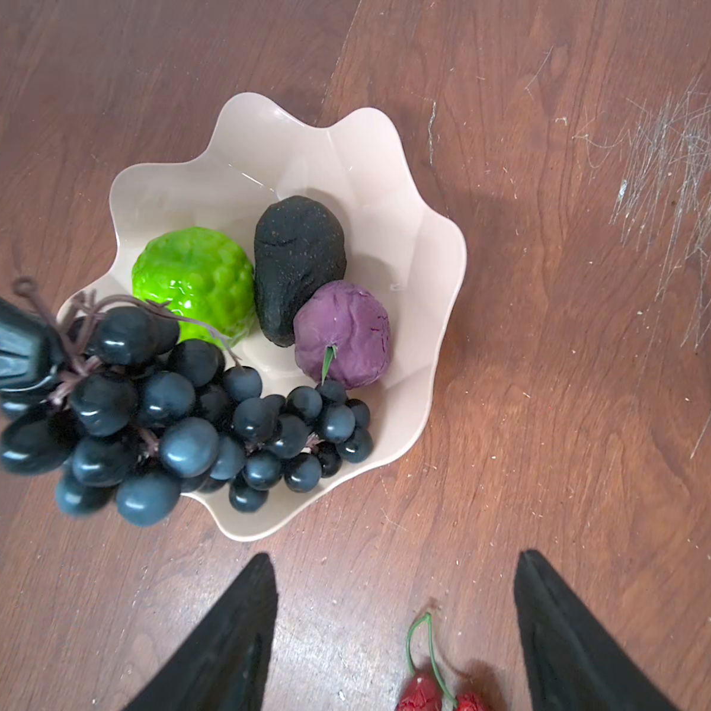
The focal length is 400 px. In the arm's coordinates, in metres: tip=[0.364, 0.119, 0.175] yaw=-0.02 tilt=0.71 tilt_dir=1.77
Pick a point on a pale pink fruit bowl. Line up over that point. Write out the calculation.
Pale pink fruit bowl: at (266, 159)
Going straight down, the gripper lands at: (442, 491)
Error right in the picture: about -0.113 m
Error up in the picture: about 0.213 m
Picture right, in the arm's axes = (cos(yaw), sin(yaw)) = (cos(-0.02), sin(-0.02)) = (1.000, -0.020)
Picture up, in the arm's axes = (-sin(yaw), cos(yaw)) = (0.020, 1.000)
Move = error right * picture right + error up * picture up = -0.113 * (1.000, -0.020) + 0.213 * (0.020, 1.000) = (-0.109, 0.215) m
Goal = tip + move = (0.364, 0.119) + (-0.109, 0.215) = (0.255, 0.334) m
Length of the move = sqrt((-0.109)^2 + 0.215^2) = 0.241 m
Lined up before moving (within 0.02 m)? 0.241 >= 0.02, so no
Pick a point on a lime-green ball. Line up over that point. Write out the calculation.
Lime-green ball: at (191, 268)
Going straight down, the gripper lands at: (442, 491)
Error right in the picture: about -0.136 m
Error up in the picture: about 0.123 m
Picture right, in the arm's axes = (cos(yaw), sin(yaw)) = (cos(-0.02), sin(-0.02)) = (1.000, -0.020)
Picture up, in the arm's axes = (-sin(yaw), cos(yaw)) = (0.020, 1.000)
Move = error right * picture right + error up * picture up = -0.136 * (1.000, -0.020) + 0.123 * (0.020, 1.000) = (-0.134, 0.126) m
Goal = tip + move = (0.364, 0.119) + (-0.134, 0.126) = (0.230, 0.245) m
Length of the move = sqrt((-0.134)^2 + 0.126^2) = 0.184 m
Lined up before moving (within 0.02 m)? 0.184 >= 0.02, so no
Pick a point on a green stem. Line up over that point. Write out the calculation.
Green stem: at (428, 618)
Going straight down, the gripper lands at: (442, 491)
Error right in the picture: about -0.011 m
Error up in the picture: about -0.067 m
Picture right, in the arm's axes = (cos(yaw), sin(yaw)) = (cos(-0.02), sin(-0.02)) = (1.000, -0.020)
Picture up, in the arm's axes = (-sin(yaw), cos(yaw)) = (0.020, 1.000)
Move = error right * picture right + error up * picture up = -0.011 * (1.000, -0.020) + (-0.067) * (0.020, 1.000) = (-0.012, -0.067) m
Goal = tip + move = (0.364, 0.119) + (-0.012, -0.067) = (0.352, 0.052) m
Length of the move = sqrt((-0.012)^2 + (-0.067)^2) = 0.068 m
Lined up before moving (within 0.02 m)? 0.068 >= 0.02, so no
